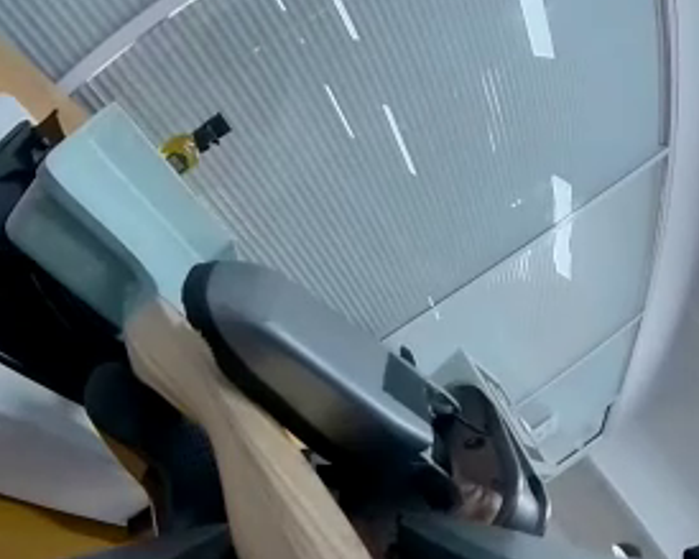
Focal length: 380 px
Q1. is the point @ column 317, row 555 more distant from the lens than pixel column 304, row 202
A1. no

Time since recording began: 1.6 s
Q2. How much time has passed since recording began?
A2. 1.6 seconds have passed since recording began.

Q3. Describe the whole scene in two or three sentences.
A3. The view is tilted, with a rounded grey and black device in the middle and a pale wood-coloured piece running beside it. A pale blue-green container is at the left, with a small yellow and black item near it. Behind them is a large ribbed or striped panelled surface with bright light reflections.

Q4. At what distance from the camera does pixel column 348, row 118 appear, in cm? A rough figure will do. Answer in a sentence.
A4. The depth is 86 centimeters.

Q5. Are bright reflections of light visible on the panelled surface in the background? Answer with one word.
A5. Yes

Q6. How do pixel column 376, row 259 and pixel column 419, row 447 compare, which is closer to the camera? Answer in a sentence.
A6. The closer one is pixel column 419, row 447.

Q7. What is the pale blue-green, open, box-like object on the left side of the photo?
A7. It is a plastic bin or container.

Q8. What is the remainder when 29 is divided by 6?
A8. The remainder is 5

